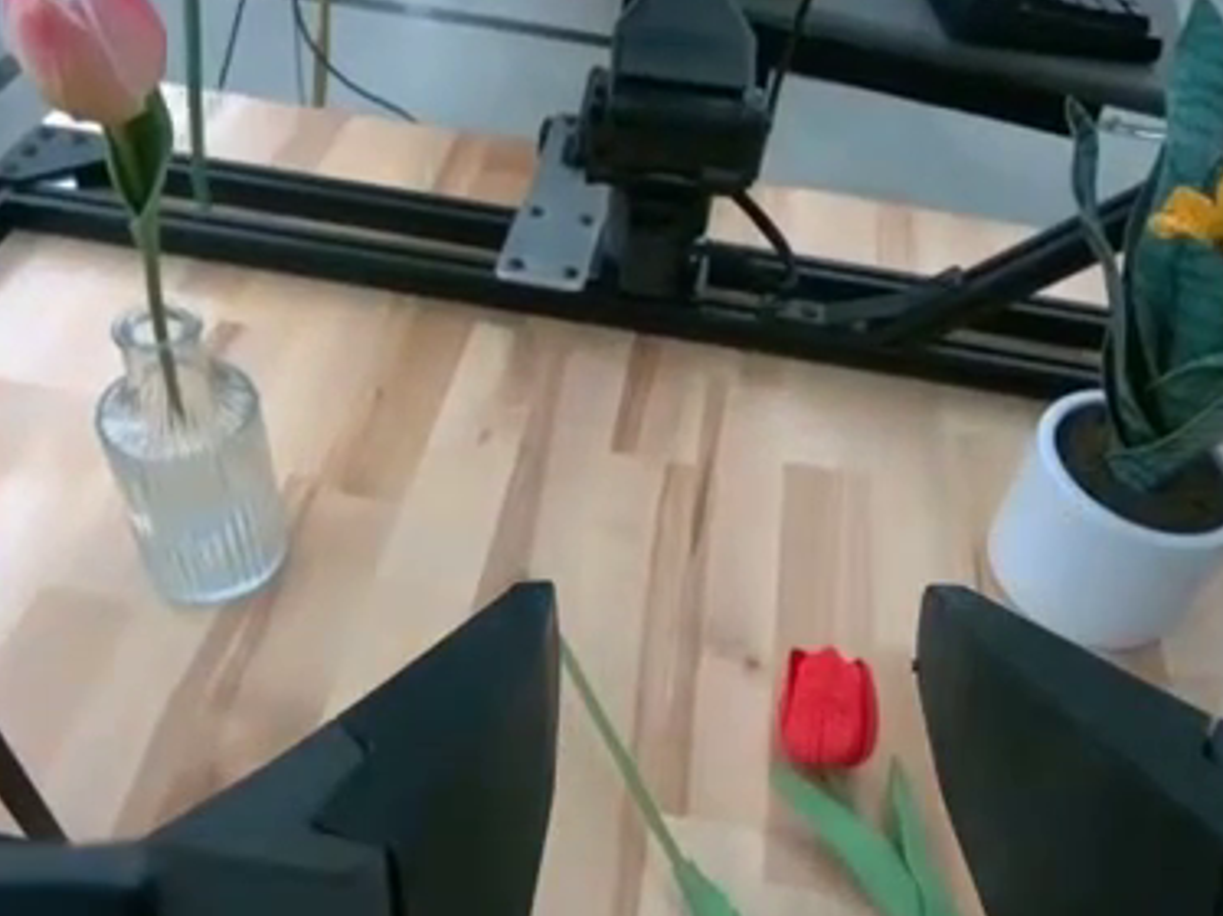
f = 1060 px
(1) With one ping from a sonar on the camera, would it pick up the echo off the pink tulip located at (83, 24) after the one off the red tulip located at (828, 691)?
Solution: no
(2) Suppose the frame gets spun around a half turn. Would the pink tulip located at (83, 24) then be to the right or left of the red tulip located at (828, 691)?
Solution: right
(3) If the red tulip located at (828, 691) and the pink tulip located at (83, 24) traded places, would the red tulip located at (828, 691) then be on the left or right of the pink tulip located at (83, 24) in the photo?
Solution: left
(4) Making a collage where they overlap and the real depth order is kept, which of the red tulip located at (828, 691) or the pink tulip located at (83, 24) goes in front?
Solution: the pink tulip
